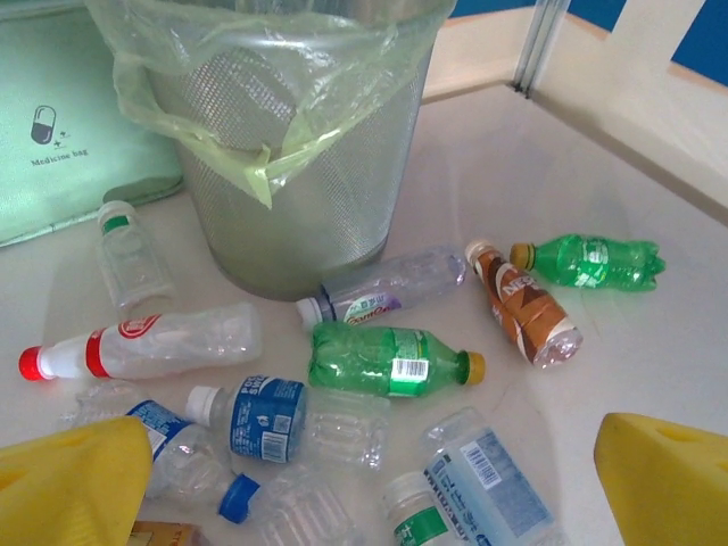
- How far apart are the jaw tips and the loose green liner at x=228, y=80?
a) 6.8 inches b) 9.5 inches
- b
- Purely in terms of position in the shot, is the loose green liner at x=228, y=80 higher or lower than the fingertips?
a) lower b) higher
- b
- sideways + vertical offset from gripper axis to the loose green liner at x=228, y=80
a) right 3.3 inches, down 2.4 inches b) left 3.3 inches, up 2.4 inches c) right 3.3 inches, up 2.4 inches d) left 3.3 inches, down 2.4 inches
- b
